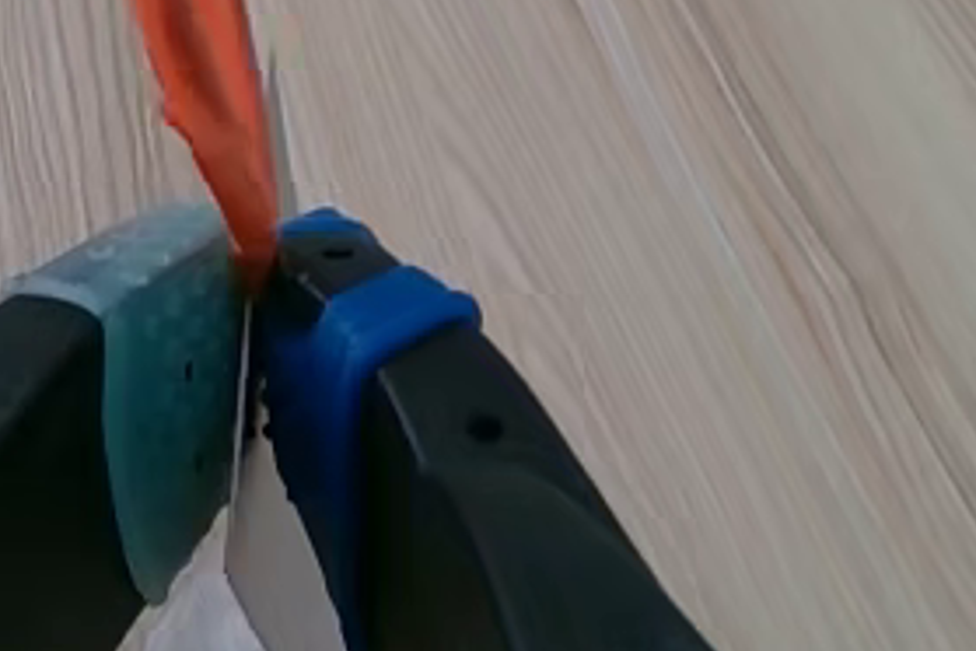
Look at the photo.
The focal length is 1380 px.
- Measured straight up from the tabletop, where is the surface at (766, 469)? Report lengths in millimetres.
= 0
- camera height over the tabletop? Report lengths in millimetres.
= 363
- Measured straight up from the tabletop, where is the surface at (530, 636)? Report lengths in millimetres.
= 293
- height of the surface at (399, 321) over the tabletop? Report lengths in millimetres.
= 273
